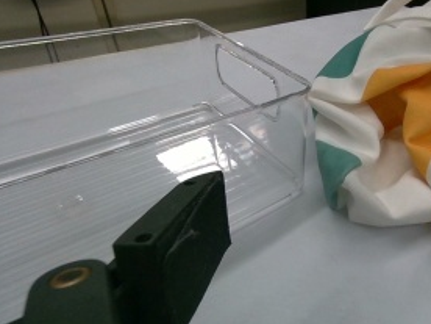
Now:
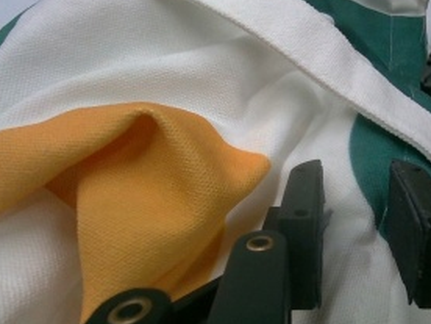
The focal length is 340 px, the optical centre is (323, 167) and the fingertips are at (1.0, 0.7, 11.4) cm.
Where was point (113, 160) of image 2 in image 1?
[419, 84]
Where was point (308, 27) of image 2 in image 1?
out of view
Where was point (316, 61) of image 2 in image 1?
out of view
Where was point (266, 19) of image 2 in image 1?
out of view
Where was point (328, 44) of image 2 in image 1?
out of view
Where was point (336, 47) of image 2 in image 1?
out of view
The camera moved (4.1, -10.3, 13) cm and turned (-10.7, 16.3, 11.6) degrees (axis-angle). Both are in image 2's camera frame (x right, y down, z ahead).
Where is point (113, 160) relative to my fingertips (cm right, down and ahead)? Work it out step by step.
Match in image 1: (419, 84)
Lens distortion: small
With the camera's turn undone = (419, 84) rotated by (10.7, -16.3, -11.6) degrees = (298, 8)
Shift in x = 298 - 113 = 185 px
Pixels from centre = 298 - 323 = -25 px
Depth = (focal length * move right - pixels from centre * move ahead) / shift = (340 * 4.1 - (-25) * 13) / 185 = (1394 - (-325)) / 185 = 1719 / 185 = 9.3 cm
Right of the camera = (x - centre x) * depth / focal length = (113 - 323) * 9.3 / 340 = -5.7 cm
Down from the camera = (y - centre y) * depth / focal length = (160 - 167) * 9.3 / 340 = -0.2 cm
Offset = (right, down, depth) - fingertips = (-5.7, -0.2, 9.3) - (1.0, 0.7, 11.4) = (-6.7, -0.9, -2.1) cm
Between the fingers? no
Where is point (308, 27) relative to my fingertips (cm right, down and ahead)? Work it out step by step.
Match in image 1: out of view, so can't triangulate
Estimated depth: about 11.3 cm
Right of the camera = (x - centre x) * depth / focal length = (308 - 323) * 11.3 / 340 = -0.5 cm
Down from the camera = (y - centre y) * depth / focal length = (27 - 167) * 11.3 / 340 = -4.7 cm
Offset = (right, down, depth) - fingertips = (-0.5, -4.7, 11.3) - (1.0, 0.7, 11.4) = (-1.5, -5.4, -0.1) cm
Between the fingers? no
